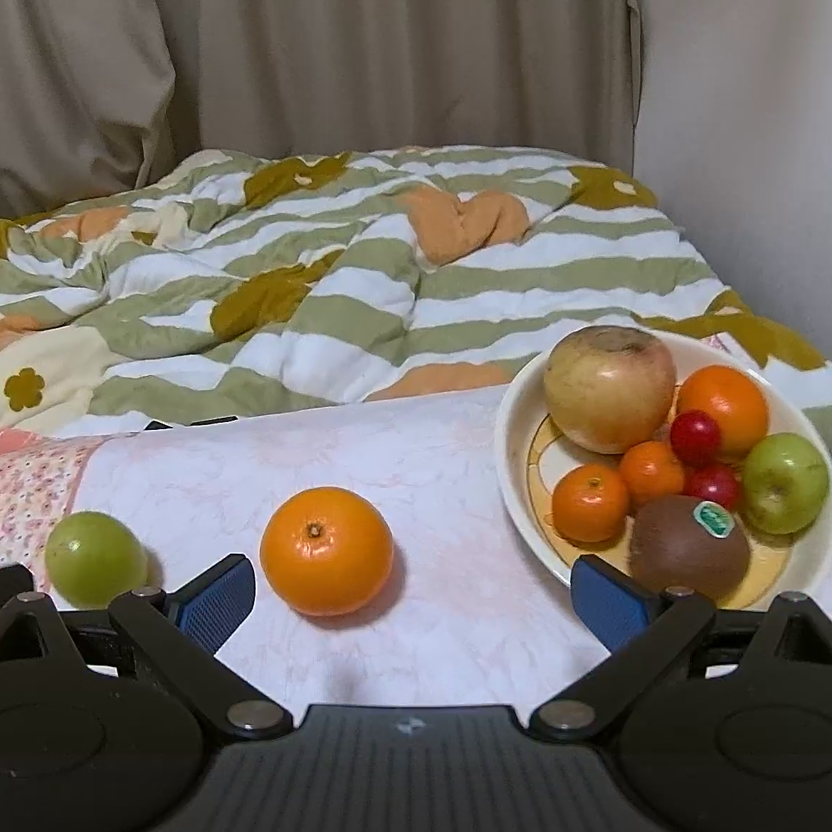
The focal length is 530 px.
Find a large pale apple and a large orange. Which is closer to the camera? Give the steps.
Large pale apple: at (608, 377), depth ≈ 24.1 cm
Large orange: at (328, 544), depth ≈ 21.2 cm
Compare the depths: 21.2 < 24.1
Answer: large orange
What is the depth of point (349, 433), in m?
0.312
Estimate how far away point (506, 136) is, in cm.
124.0
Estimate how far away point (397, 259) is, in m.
0.712
